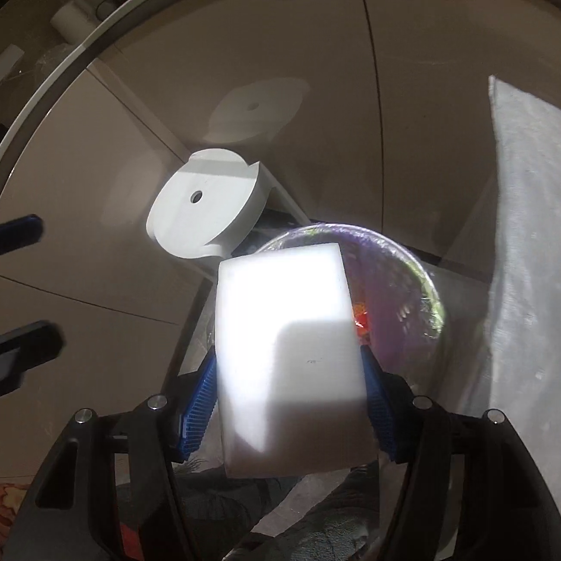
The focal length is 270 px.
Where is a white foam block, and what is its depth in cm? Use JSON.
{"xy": [290, 370], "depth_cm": 9.9}
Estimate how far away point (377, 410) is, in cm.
8.2
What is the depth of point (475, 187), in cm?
35.4
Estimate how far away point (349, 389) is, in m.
0.094
